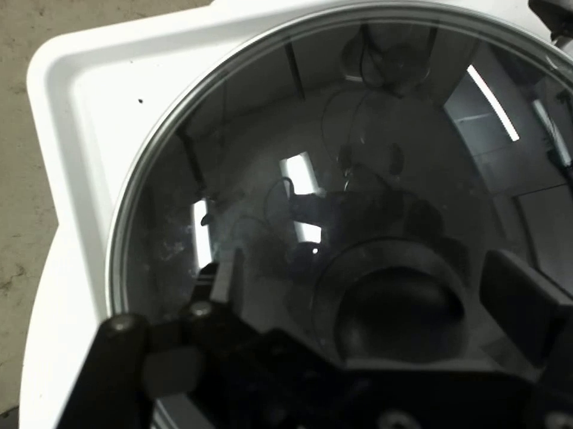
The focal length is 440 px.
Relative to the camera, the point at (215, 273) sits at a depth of 13.9 centimetres.
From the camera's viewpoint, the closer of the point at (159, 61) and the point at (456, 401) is the point at (456, 401).
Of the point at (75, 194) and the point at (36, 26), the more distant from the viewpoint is the point at (36, 26).
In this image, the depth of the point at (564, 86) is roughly 19.9 centimetres.
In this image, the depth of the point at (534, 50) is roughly 19.5 centimetres.
